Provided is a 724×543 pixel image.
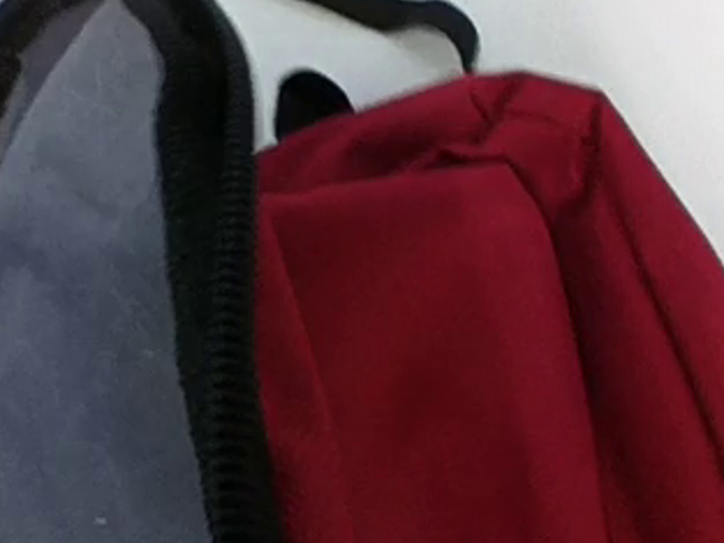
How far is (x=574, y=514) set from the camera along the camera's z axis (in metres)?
0.22

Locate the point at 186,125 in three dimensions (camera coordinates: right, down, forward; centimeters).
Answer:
(-2.7, -2.3, 12.0)

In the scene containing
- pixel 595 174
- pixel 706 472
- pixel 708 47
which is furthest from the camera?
pixel 708 47

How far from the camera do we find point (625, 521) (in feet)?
0.74

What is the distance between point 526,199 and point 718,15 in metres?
0.15

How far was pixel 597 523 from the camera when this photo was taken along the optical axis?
0.713 feet

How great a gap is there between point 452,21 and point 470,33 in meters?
0.01

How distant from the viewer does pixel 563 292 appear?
0.841 ft

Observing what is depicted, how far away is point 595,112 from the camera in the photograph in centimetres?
28.7

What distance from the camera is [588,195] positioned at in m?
0.27

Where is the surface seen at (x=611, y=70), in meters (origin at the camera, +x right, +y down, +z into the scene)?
(0.108, -0.089, 0.330)

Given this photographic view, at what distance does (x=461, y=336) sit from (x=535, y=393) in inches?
1.15

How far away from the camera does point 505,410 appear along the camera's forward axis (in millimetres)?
234

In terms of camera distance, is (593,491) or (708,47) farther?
(708,47)

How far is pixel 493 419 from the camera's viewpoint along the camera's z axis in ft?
0.77
